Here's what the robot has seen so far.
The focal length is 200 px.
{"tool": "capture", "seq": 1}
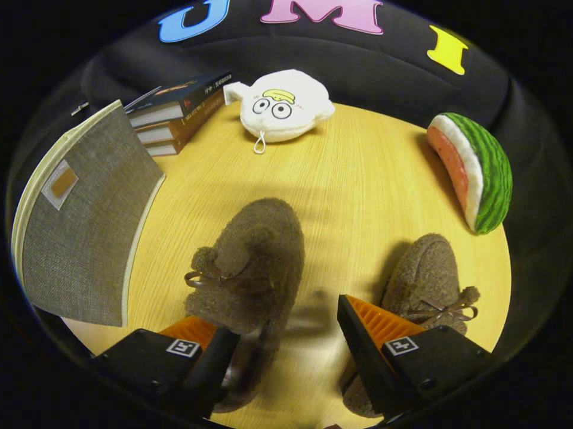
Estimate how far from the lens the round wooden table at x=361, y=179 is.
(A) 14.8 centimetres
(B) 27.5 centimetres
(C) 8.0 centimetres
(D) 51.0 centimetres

B

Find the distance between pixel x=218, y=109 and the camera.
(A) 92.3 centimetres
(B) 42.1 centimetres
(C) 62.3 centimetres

B

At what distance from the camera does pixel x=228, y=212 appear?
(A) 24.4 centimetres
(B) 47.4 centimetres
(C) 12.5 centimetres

A

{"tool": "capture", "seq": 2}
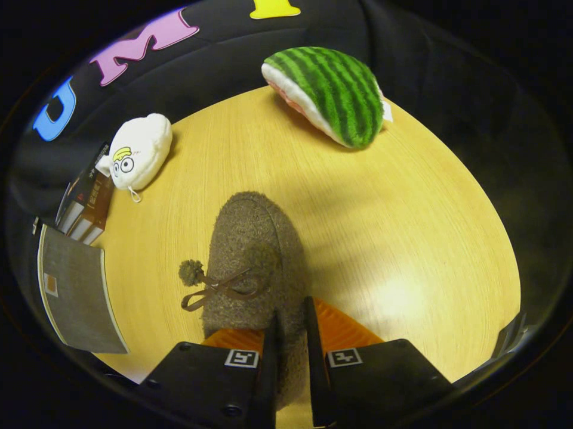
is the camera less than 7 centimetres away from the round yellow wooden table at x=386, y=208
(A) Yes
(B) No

B

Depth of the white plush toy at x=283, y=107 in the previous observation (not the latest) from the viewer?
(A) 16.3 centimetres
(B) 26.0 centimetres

B

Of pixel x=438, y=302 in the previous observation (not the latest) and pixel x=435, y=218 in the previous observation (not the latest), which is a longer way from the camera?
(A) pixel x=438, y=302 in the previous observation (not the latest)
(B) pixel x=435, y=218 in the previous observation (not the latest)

B

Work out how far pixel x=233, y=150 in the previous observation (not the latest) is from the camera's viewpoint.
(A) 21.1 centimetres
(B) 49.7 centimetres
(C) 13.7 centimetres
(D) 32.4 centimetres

D

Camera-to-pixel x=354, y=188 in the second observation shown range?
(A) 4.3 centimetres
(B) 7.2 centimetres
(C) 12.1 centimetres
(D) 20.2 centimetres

D

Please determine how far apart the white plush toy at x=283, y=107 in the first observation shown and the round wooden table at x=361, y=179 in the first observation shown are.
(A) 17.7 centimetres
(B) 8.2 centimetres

A

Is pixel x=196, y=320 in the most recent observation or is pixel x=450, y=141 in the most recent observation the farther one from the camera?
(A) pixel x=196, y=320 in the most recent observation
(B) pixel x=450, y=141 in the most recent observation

B

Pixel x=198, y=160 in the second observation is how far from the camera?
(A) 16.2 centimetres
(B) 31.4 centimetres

B

